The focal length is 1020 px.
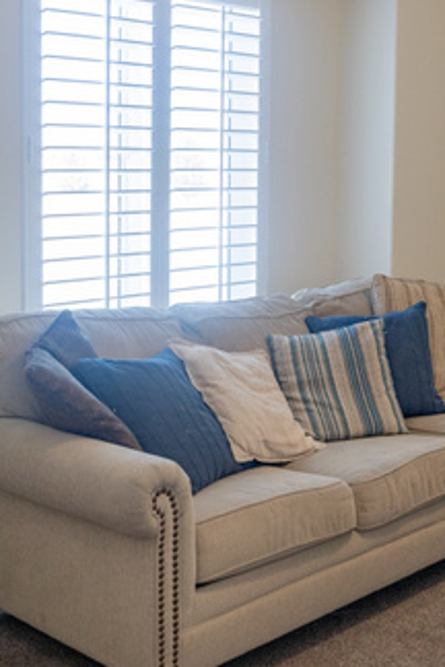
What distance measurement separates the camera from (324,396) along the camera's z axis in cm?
375

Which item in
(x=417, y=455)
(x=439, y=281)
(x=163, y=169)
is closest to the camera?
(x=417, y=455)

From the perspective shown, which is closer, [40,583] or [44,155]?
[40,583]

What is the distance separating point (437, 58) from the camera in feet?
16.2

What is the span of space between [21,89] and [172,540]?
1.88m

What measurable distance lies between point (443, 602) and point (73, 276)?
1805mm

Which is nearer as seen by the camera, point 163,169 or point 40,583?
point 40,583

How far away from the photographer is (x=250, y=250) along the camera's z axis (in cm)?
470

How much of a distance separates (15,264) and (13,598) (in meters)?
1.26

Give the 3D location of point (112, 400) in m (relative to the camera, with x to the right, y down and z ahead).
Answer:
(-0.32, 0.19, 3.10)

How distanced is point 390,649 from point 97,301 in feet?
5.72

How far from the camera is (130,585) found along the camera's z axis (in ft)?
8.99

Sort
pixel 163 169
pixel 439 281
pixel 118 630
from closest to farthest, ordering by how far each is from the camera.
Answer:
pixel 118 630 → pixel 163 169 → pixel 439 281

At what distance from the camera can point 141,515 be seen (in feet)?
8.62

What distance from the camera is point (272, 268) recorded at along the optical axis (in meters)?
4.82

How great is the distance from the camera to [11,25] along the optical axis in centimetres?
370

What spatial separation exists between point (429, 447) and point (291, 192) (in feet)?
5.71

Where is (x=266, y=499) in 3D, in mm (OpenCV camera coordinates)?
(130, 467, 2967)

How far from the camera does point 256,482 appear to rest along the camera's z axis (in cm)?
313

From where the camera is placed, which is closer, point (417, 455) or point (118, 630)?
point (118, 630)

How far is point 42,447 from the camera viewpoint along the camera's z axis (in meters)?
2.96

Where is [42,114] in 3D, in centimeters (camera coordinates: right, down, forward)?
(-67, -82, 380)

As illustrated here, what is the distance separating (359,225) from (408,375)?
1.21m
